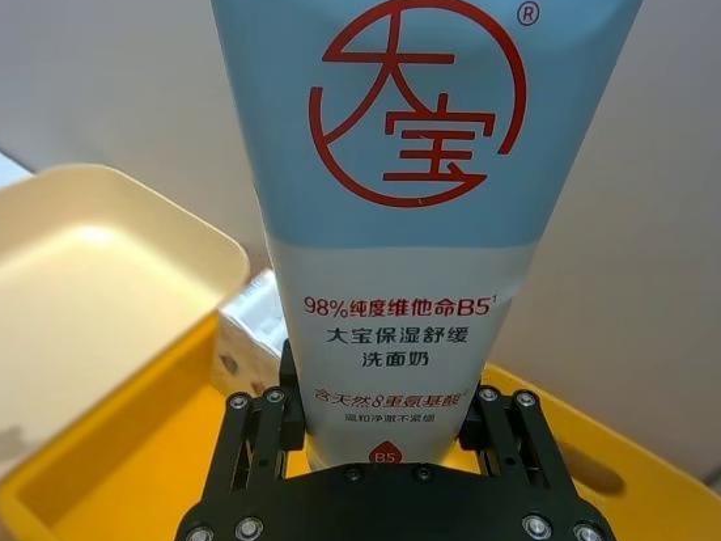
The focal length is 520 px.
**between the point at x=448, y=26 and the point at x=643, y=329 which is further from camera**
the point at x=643, y=329

**Which is closest to the camera between the point at x=440, y=383 and the point at x=614, y=130?**
the point at x=440, y=383

**Depth of the tube at x=429, y=176 from the viewer? Roughly is fine.**
approximately 8 cm

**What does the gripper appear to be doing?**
Picking up or placing a face wash tube

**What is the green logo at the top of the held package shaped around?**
The logo is red, not green, and it is shaped around a broken circle.

**How far does the tube at x=429, y=176 sit from the point at x=643, y=329? Roughly is fine.**
approximately 27 cm

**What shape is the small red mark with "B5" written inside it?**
A teardrop

